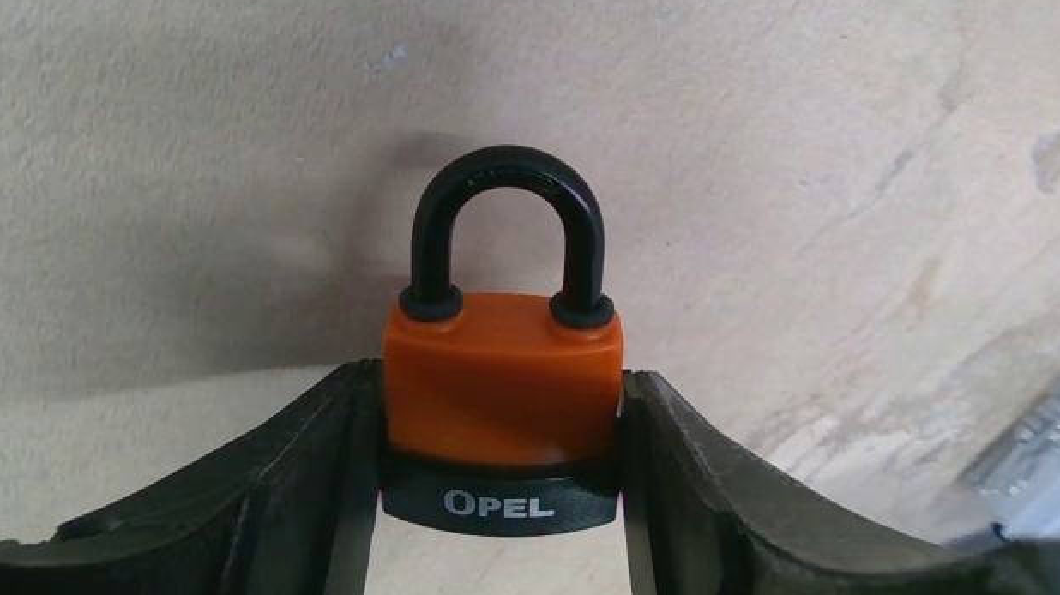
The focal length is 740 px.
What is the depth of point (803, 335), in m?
0.235
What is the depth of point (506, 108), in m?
0.139
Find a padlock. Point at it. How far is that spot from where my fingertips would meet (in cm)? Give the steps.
Where the fingertips would meet: at (503, 381), depth ≈ 14.8 cm
Padlock: at (503, 360), depth ≈ 12.2 cm
Forward = object depth − fingertip depth = 12.2 − 14.8 = -2.6 cm
Right of the fingertips ≈ 0.1 cm
Down from the fingertips ≈ -0.8 cm
Straight-line distance = √(forward² + right² + down²) = √((-2.6)² + 0.1² + (-0.8)²) = 2.7 cm
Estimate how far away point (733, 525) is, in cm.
7.1
